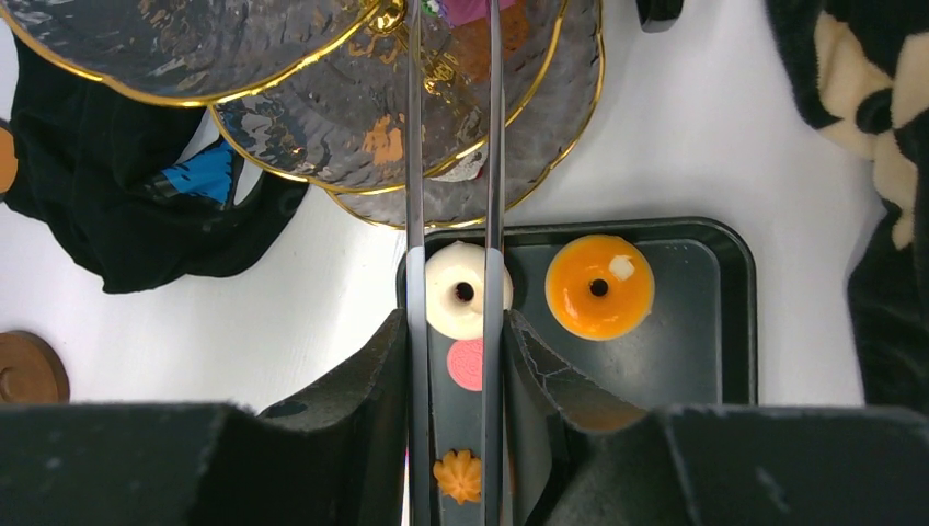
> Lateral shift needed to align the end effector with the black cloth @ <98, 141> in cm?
Approximately 25.6cm to the left.
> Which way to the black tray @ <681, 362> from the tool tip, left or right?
Right, as far as I can tell.
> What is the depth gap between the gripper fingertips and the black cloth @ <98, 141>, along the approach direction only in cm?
Looks like 19.5cm.
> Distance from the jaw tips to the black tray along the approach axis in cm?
7.5cm from the fingertips.
